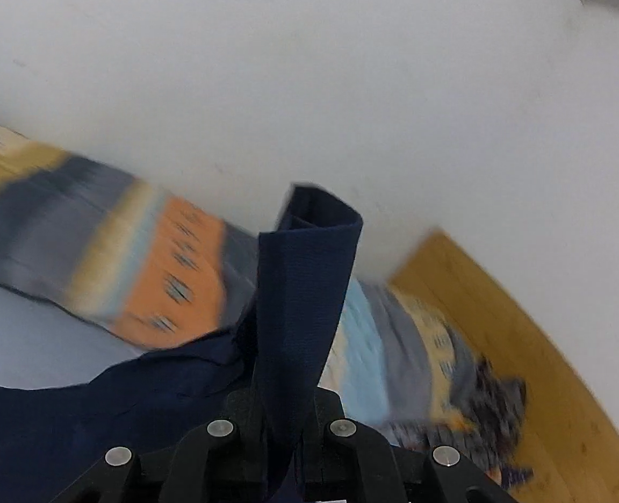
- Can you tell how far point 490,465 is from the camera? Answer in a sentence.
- I'd say 0.577 m.
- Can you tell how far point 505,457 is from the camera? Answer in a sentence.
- I'd say 0.621 m.
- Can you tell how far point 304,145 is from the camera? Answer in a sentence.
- I'd say 0.961 m.
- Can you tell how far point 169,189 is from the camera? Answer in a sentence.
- I'd say 0.905 m.
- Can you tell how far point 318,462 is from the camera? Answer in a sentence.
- I'd say 0.070 m.
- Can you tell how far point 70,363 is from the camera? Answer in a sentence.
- I'd say 0.379 m.
